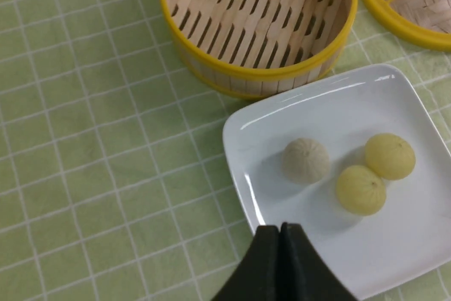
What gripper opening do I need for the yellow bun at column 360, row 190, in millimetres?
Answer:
The span of the yellow bun at column 360, row 190 from edge to edge is 55 millimetres.
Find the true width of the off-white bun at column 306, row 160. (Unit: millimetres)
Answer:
The span of the off-white bun at column 306, row 160 from edge to edge is 51 millimetres.
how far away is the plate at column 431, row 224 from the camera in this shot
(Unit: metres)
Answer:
Seen from the camera, the plate at column 431, row 224 lies at a depth of 0.441 metres.
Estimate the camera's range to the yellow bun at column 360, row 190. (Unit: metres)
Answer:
The yellow bun at column 360, row 190 appears at a camera distance of 0.406 metres.
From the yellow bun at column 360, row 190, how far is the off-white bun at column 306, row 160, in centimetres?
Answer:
The vector from the yellow bun at column 360, row 190 to the off-white bun at column 306, row 160 has a length of 6.5 centimetres.
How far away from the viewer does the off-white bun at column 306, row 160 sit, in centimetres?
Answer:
The range from the camera to the off-white bun at column 306, row 160 is 40.9 centimetres.
